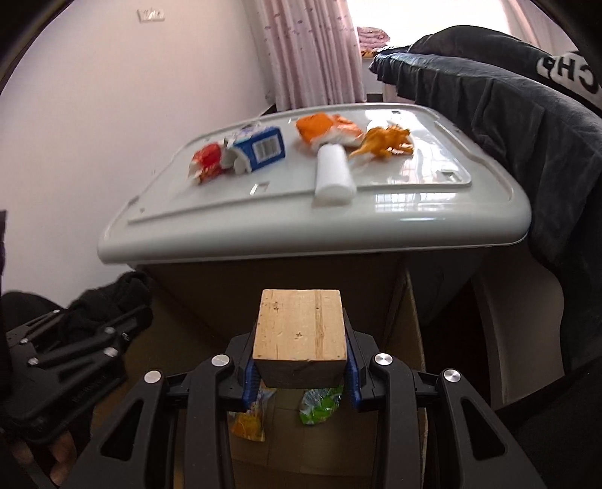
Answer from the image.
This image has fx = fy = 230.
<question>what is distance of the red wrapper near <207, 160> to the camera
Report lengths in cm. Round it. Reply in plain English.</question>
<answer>About 31 centimetres from the camera.</answer>
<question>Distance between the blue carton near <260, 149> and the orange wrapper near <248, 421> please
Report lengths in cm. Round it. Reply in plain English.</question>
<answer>About 46 centimetres.</answer>
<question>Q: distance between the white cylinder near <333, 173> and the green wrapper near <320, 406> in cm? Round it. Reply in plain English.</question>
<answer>Straight line: 36 centimetres.</answer>
